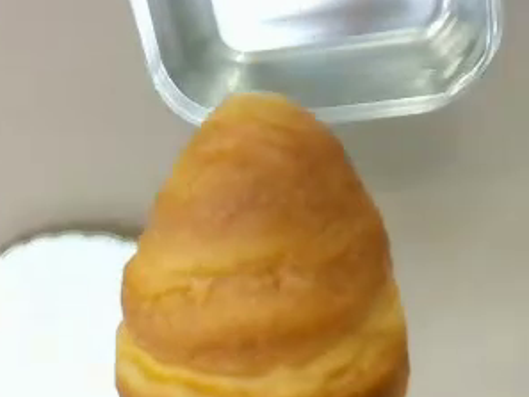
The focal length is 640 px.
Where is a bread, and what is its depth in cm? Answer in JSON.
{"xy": [264, 330], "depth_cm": 9.2}
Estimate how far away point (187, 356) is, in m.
0.095
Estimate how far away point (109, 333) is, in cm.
37.9
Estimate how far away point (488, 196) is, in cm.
29.3
